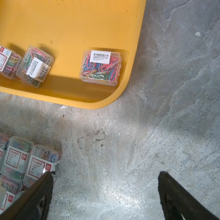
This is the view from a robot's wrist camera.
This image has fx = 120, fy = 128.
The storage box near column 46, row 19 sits 33 centimetres from the gripper's fingertips.
